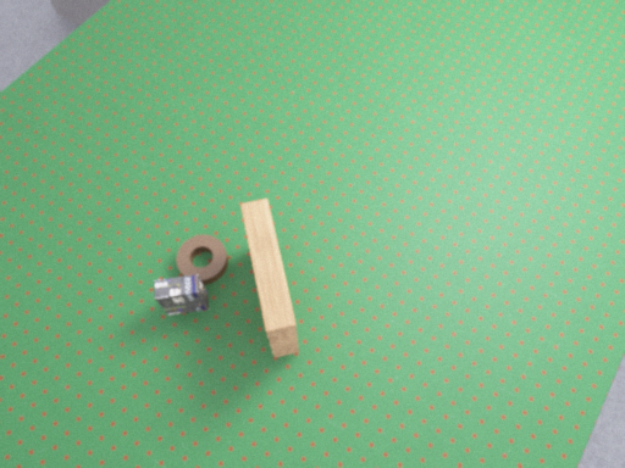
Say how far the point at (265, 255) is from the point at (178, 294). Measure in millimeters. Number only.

126

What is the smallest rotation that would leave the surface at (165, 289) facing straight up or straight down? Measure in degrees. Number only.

1

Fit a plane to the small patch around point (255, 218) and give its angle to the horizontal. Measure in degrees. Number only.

0

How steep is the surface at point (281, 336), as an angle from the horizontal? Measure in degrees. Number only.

90

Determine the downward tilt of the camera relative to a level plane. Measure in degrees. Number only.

64

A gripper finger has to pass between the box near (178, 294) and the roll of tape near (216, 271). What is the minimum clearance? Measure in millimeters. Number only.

12

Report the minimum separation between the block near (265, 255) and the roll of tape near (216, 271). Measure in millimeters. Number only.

36

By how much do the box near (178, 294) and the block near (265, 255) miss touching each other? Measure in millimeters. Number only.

70

